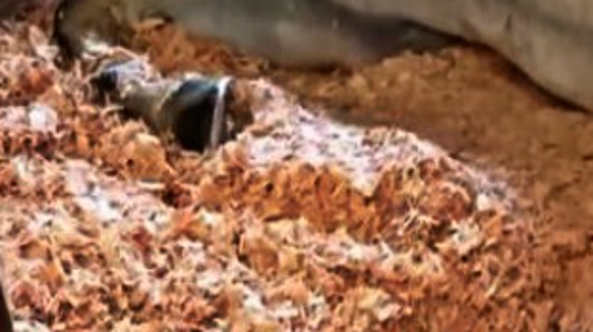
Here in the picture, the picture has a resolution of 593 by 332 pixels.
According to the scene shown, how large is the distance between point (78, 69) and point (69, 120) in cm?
19

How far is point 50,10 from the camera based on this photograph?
10.9 ft

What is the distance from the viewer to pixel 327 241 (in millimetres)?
2675

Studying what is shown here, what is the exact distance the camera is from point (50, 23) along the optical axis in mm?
3273

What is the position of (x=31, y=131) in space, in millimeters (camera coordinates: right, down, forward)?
(-318, -41, 2865)

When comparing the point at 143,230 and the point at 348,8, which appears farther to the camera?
the point at 348,8

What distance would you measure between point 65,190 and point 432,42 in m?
0.67

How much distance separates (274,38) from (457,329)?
765mm

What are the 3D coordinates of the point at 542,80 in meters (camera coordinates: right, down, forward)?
(0.31, -0.11, 3.07)

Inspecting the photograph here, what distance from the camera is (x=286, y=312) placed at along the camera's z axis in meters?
2.56

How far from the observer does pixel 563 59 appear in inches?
119

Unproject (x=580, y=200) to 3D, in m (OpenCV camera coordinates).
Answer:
(0.33, 0.04, 2.81)

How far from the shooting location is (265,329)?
8.29 ft

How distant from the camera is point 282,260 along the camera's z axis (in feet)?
8.66

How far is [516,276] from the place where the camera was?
265 cm

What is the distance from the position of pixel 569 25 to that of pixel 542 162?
0.20 m

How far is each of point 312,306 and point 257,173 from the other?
0.88ft

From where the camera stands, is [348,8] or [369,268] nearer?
[369,268]

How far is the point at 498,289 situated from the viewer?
2.63 metres

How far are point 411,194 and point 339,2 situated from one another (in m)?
0.56
